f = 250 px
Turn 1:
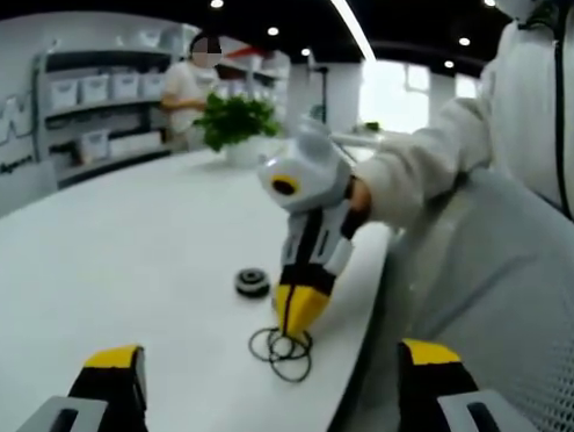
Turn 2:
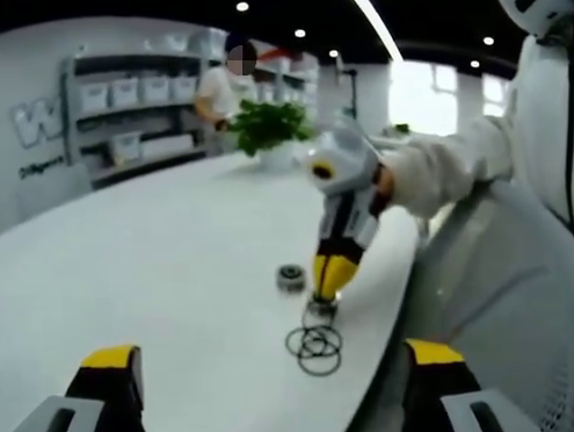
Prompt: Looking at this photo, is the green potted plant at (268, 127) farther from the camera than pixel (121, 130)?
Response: No

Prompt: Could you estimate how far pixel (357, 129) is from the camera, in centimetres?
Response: 25.0 centimeters

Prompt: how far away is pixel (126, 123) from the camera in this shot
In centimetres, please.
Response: 216.8 centimeters

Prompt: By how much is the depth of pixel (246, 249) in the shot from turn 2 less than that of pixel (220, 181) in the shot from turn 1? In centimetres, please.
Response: 33.3 centimeters

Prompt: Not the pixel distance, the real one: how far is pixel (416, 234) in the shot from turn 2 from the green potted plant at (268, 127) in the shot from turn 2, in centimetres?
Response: 67.0 centimeters

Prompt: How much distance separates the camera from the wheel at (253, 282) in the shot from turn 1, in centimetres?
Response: 28.0 centimeters

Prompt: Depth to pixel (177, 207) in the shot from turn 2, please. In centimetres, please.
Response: 62.7 centimeters

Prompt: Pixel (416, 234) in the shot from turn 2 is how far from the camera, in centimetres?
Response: 48.5 centimeters

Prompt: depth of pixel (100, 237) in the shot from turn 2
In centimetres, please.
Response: 46.0 centimeters

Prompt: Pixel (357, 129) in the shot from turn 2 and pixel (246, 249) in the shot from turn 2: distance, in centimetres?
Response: 27.5 centimeters

